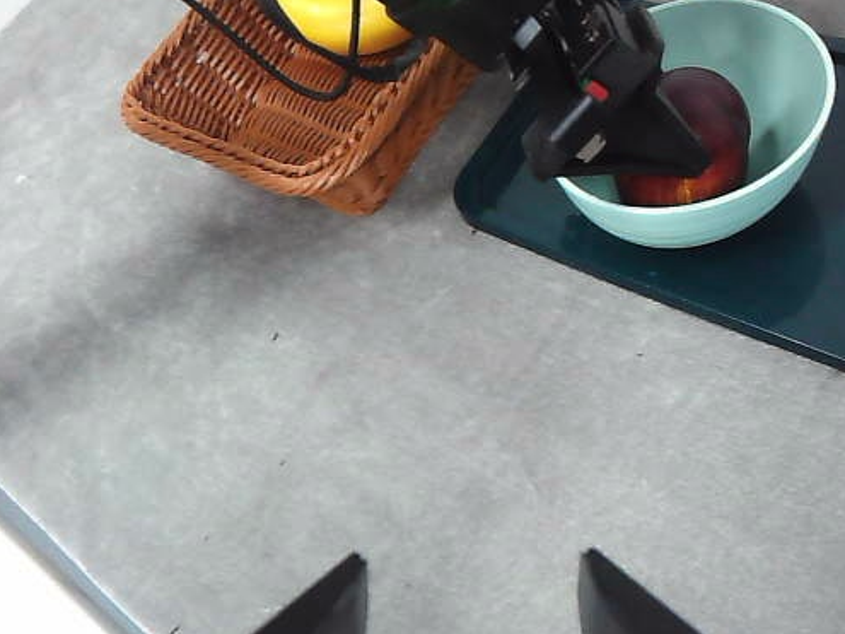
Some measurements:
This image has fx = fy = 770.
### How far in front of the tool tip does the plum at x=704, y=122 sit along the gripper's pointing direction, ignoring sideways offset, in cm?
Counting only the direction the gripper points, the plum at x=704, y=122 is ahead of the jaw tips by 23.2 centimeters.

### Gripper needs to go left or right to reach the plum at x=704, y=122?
Aligning the TCP with the plum at x=704, y=122 requires a shift to the right.

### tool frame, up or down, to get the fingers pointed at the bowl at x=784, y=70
In the end effector's frame, the vertical direction toward the bowl at x=784, y=70 is up.

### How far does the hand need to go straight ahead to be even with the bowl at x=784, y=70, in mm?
The remaining forward travel before the fingers are even with the bowl at x=784, y=70 is 258 millimeters.

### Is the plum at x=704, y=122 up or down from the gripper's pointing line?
For pointing at the plum at x=704, y=122, the required vertical shift in the gripper's frame is up.

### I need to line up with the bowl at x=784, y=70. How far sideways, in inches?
The left-right offset of the bowl at x=784, y=70 with respect to the end effector is 5.4 inches right.

